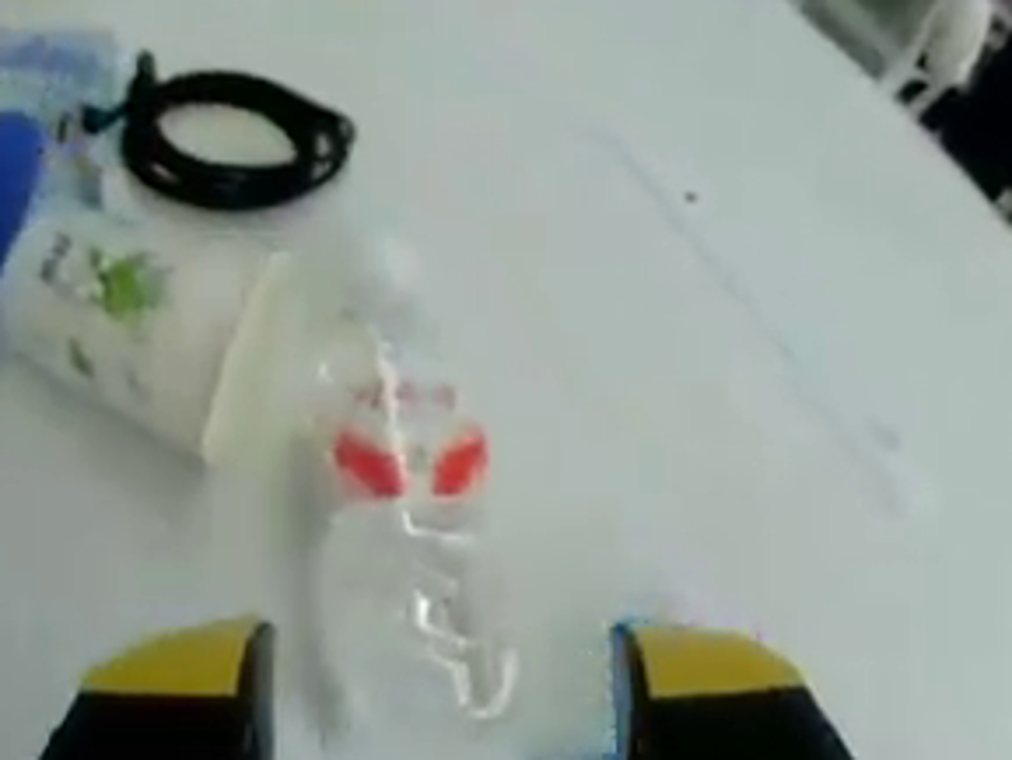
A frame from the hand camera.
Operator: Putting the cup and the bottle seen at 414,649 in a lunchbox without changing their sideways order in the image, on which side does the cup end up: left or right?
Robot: left
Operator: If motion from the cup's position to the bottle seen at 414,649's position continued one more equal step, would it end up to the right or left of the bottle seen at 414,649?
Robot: right
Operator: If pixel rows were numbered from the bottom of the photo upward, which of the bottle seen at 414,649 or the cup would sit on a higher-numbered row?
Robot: the cup
